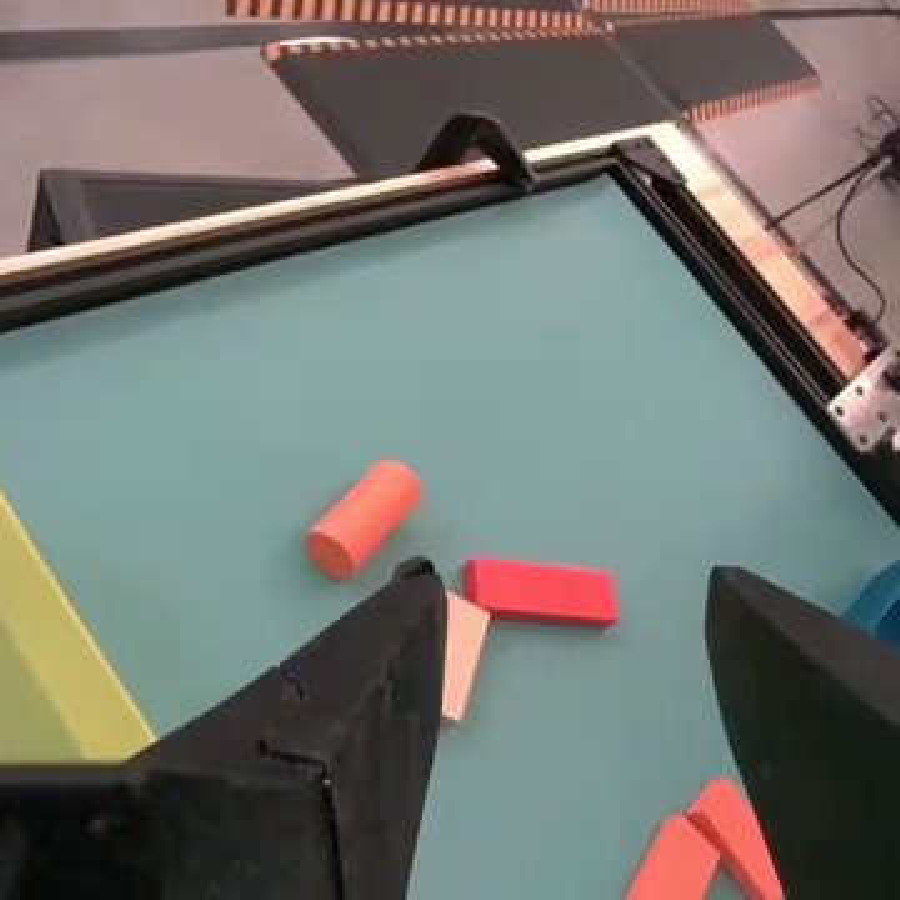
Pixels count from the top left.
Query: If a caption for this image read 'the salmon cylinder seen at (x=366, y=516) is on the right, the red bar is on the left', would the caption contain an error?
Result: yes
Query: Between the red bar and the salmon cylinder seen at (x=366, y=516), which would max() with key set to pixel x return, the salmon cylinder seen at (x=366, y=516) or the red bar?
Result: the red bar
